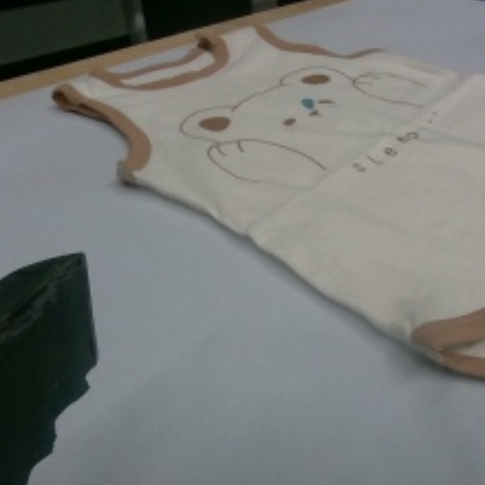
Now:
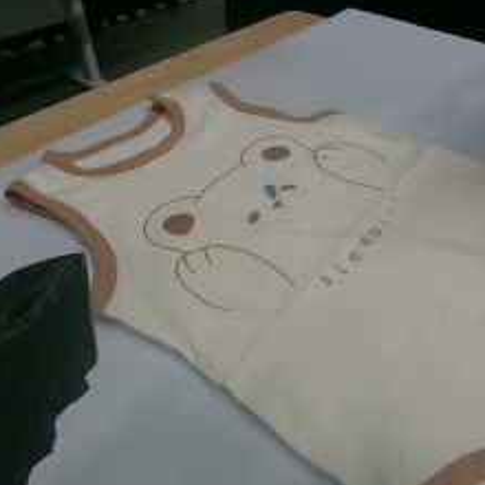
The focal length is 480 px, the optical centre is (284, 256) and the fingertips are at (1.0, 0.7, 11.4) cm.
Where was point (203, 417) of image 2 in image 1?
[223, 258]
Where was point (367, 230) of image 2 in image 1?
[404, 134]
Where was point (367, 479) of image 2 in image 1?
[391, 310]
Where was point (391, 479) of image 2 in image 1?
[417, 313]
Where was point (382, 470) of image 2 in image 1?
[408, 306]
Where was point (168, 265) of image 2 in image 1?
[201, 150]
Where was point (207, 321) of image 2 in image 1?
[235, 189]
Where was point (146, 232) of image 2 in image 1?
[182, 128]
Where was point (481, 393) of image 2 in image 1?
out of view
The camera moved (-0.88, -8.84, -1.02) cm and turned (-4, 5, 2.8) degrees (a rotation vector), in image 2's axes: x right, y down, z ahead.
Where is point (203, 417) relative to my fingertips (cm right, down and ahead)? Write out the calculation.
In image 1: (223, 258)
Lens distortion: small
With the camera's turn undone = (223, 258) rotated by (4, -5, -2.8) degrees = (179, 228)
Parallax in y = 228 - 417 = -189 px
Pixels from centre = 228 - 256 = -28 px
Depth = (focal length * move down - pixels from centre * move ahead) / parallax = (480 * (-8.84) - (-28) * (-1.02)) / (-189) = (-4243.2 - 28.56) / (-189) = -4271.76 / (-189) = 22.6 cm
Right of the camera = (x - centre x) * depth / focal length = (203 - 284) * 22.6 / 480 = -3.8 cm
Down from the camera = (y - centre y) * depth / focal length = (417 - 256) * 22.6 / 480 = 7.6 cm
Offset = (right, down, depth) - fingertips = (-3.8, 7.6, 22.6) - (1.0, 0.7, 11.4) = (-4.8, 6.9, 11.2) cm
Between the fingers? no
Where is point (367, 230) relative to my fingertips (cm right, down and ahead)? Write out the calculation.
In image 1: (404, 134)
Lens distortion: small
With the camera's turn undone = (404, 134) rotated by (4, -5, -2.8) degrees = (355, 95)
Parallax in y = 95 - 230 = -135 px
Pixels from centre = 95 - 256 = -161 px
Depth = (focal length * move down - pixels from centre * move ahead) / parallax = (480 * (-8.84) - (-161) * (-1.02)) / (-135) = (-4243.2 - 164.22) / (-135) = -4407.42 / (-135) = 32.6 cm
Right of the camera = (x - centre x) * depth / focal length = (367 - 284) * 32.6 / 480 = 5.6 cm
Down from the camera = (y - centre y) * depth / focal length = (230 - 256) * 32.6 / 480 = -1.8 cm
Offset = (right, down, depth) - fingertips = (5.6, -1.8, 32.6) - (1.0, 0.7, 11.4) = (4.6, -2.5, 21.2) cm
Between the fingers? no
